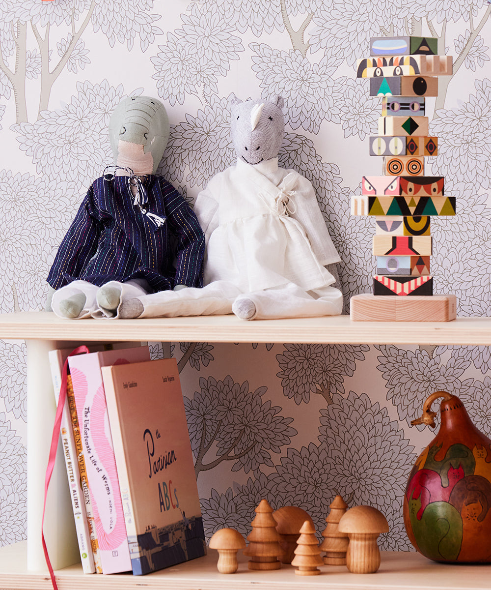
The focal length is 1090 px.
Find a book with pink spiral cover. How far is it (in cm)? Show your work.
Pixel: (102, 452)
Edge pixels: (95, 353), (111, 573)
Apparent size = √((111 − 95)² + (573 − 353)²) = 221 px
True size ≈ 25.0 cm
Depth = focal length × true size ÷ apparent size = 1090 × 25.0 ÷ 221 = 123.3 cm
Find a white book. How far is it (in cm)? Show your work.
Pixel: (73, 469)
Edge pixels: (54, 350), (90, 572)
Apparent size = √((90 − 54)² + (572 − 350)²) = 225 px
True size ≈ 25.6 cm
Depth = focal length × true size ÷ apparent size = 1090 × 25.6 ÷ 225 = 124.0 cm
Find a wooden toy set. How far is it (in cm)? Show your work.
Pixel: (402, 183)
Edge pixels: (402, 319), (405, 36)
Apparent size = √((405 − 402)² + (319 − 36)²) = 283 px
True size ≈ 31.9 cm
Depth = focal length × true size ÷ apparent size = 1090 × 31.9 ÷ 283 = 122.9 cm
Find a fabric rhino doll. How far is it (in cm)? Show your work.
Pixel: (256, 234)
Edge pixels: (246, 319), (278, 96)
Apparent size = √((278 − 246)² + (319 − 96)²) = 225 px
True size ≈ 28.7 cm
Depth = focal length × true size ÷ apparent size = 1090 × 28.7 ÷ 225 = 139.0 cm
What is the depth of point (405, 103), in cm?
123.0
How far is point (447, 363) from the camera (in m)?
1.425
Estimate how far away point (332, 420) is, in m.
1.452
